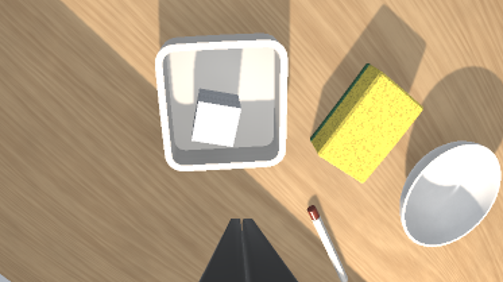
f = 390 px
- need to line the fingers up with the pencil, which way, left or right?
= right
- Can you confirm the jaws are lined up with the cube at (216,118) to within 1 inch?
= yes
- Which of the sponge at (366,123) and the bowl at (449,193) has the smaller distance to the fingertips?
= sponge
- how do i move the hand so it points straight at the tray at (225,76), left/right and up/down
Report lengths in inches. Use signs: + is right and up.
= -0.2, +0.7
- Teleop check — nudging the hand 10 inches forward, would it still be short of the tray?
= no
- What's the vertical misalignment between the gripper heading and the pencil, seen in the wrist cam, in inches? Positive means up.
= -6.5
- Would the hand remain short of the cube at (216,118) following a 2.6 inches forward move along its axis?
= yes
